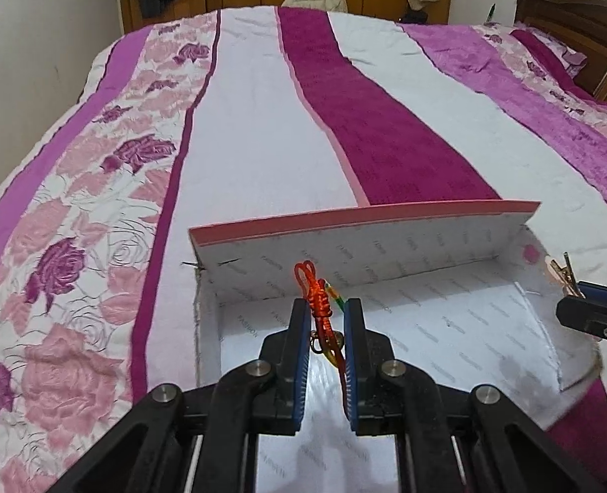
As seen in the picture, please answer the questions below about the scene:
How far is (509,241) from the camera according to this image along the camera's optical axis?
23.7 cm

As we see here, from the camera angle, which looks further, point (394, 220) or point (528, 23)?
point (528, 23)

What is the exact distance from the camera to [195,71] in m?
0.65

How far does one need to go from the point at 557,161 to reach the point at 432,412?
1.883 ft

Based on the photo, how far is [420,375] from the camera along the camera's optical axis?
0.07m

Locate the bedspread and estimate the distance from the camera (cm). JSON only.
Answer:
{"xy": [256, 127], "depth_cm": 42.4}

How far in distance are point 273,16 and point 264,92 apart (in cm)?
55.4

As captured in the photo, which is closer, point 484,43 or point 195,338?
point 195,338

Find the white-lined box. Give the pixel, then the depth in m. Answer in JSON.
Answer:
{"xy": [429, 236], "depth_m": 0.214}

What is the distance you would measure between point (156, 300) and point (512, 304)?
12.14 inches

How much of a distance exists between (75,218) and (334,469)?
36.3cm

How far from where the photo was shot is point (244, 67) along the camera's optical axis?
65.1cm

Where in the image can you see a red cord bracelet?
[317,303]

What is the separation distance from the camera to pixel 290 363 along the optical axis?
0.08 metres

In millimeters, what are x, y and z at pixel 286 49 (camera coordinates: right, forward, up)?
(-60, 755, 572)

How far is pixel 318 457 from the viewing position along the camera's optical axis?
0.512 feet

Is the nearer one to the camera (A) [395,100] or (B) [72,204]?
(B) [72,204]

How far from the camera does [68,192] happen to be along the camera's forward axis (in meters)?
0.33

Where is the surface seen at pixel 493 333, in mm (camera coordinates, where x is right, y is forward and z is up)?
(154, 208, -73)

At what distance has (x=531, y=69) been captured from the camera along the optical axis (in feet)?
2.72
